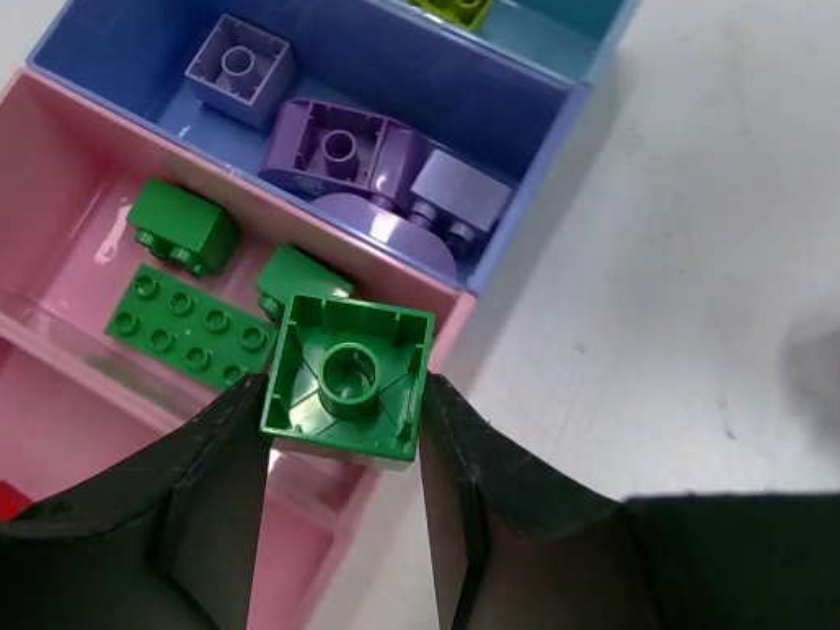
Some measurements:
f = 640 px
The true width of the purple brick seen at (240, 72) is 0.04 m.
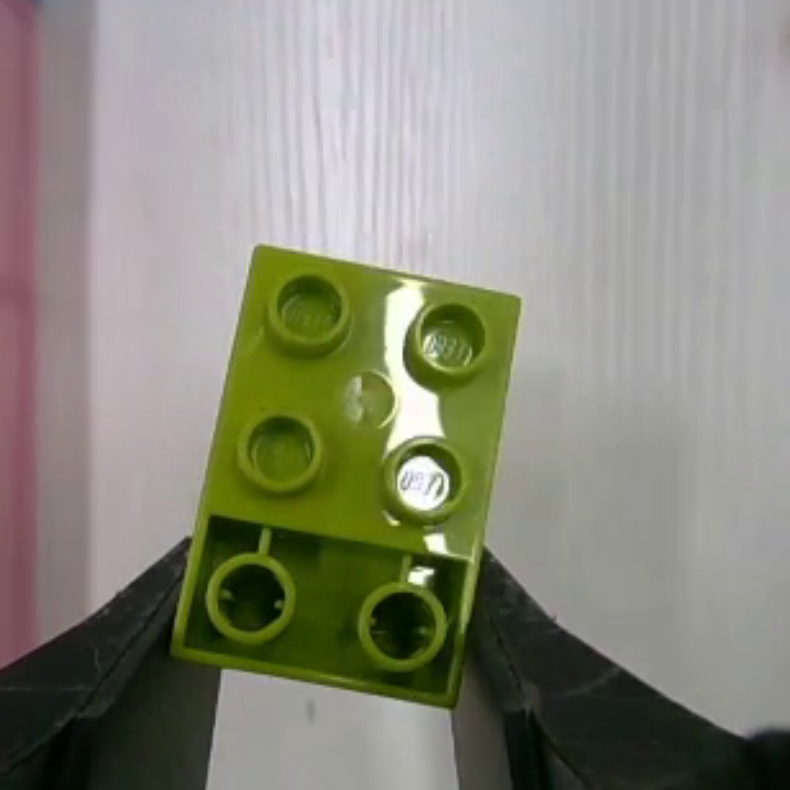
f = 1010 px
The true width of the green lego seen at (342, 521) is 0.03 m.
